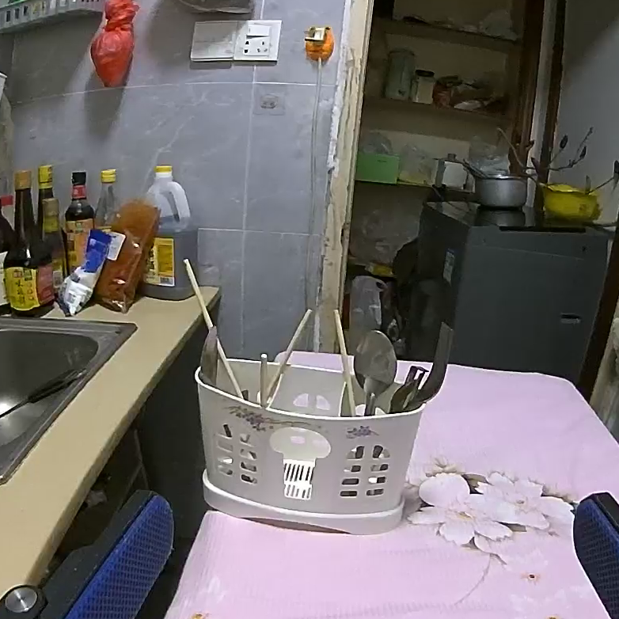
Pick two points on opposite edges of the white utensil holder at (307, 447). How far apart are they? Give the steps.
Physical size ~ 17.2 cm
Edge pixels: (203, 432), (408, 461)
Size in pixels = sqrt((408 - 203)**2 + (461 - 432)**2) = 207 px
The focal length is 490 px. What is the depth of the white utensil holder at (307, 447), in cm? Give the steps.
Distance = focal length * physical size / size in pixels = 490 * 17.2 / 207 = 40.7 cm
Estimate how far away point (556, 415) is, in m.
0.64
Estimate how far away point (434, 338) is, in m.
1.58
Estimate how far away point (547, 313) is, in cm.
143.8
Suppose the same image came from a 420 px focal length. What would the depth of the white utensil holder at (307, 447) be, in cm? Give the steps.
Distance = focal length * physical size / size in pixels = 420 * 17.2 / 207 = 34.9 cm
